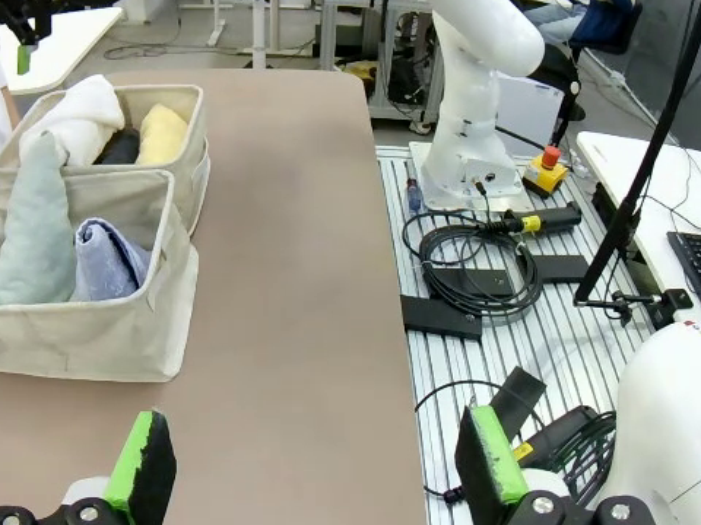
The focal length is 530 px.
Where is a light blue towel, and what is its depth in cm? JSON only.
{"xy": [110, 261], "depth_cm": 46.4}
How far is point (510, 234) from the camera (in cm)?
96.7
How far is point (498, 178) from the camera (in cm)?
103.4
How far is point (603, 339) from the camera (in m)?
0.81
